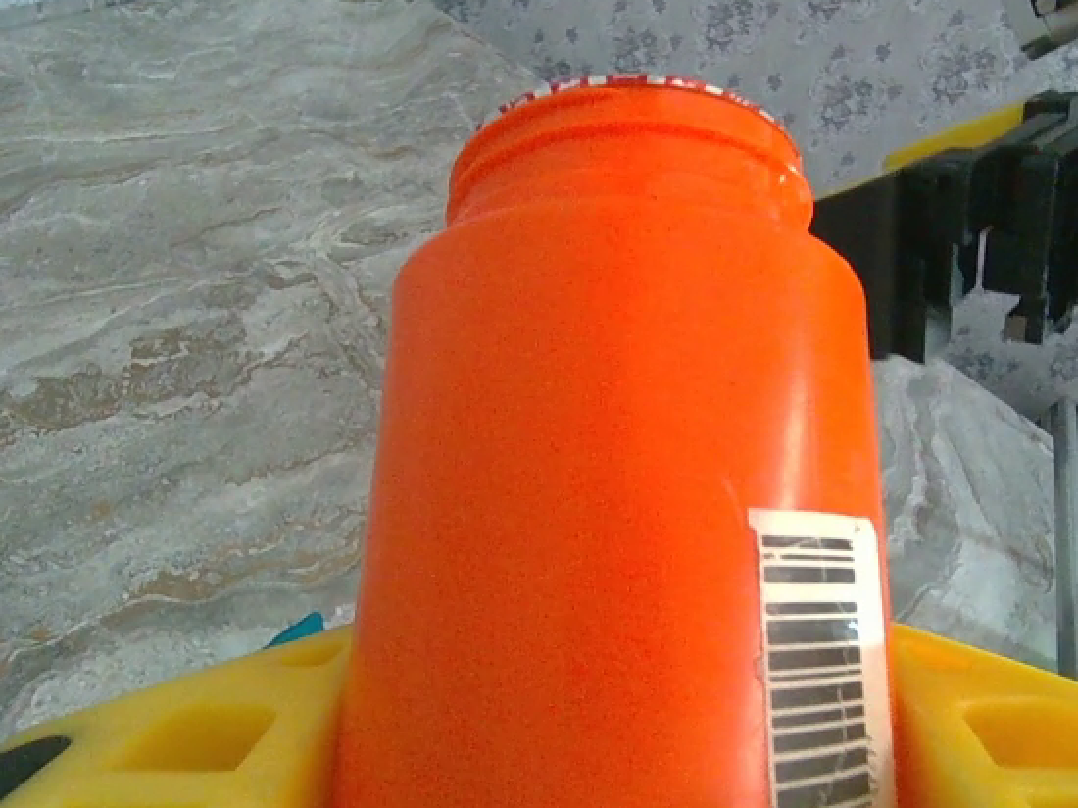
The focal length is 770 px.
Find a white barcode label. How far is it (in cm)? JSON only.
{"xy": [828, 707], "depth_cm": 6.0}
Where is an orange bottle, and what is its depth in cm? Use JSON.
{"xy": [620, 618], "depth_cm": 5.7}
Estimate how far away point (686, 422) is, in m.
0.062
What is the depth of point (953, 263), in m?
0.226
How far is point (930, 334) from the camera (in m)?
0.239
